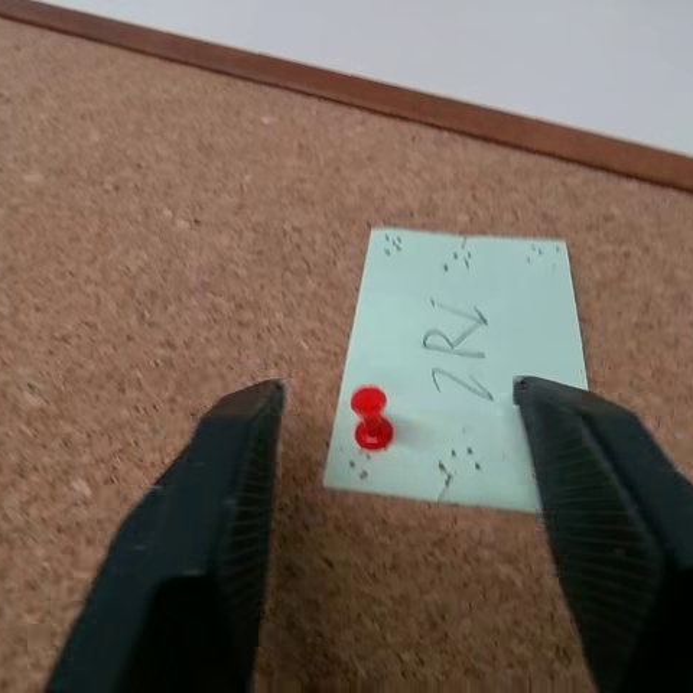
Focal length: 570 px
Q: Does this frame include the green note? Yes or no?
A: Yes
